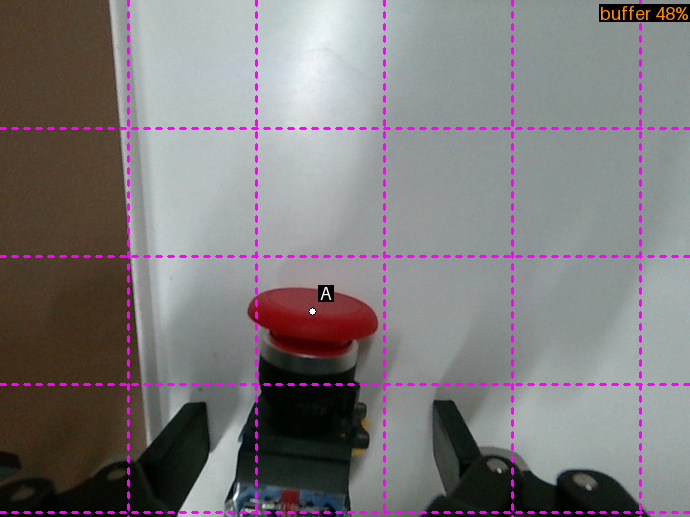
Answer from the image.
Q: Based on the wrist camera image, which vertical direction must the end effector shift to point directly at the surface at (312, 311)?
up
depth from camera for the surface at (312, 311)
about 13.1 cm
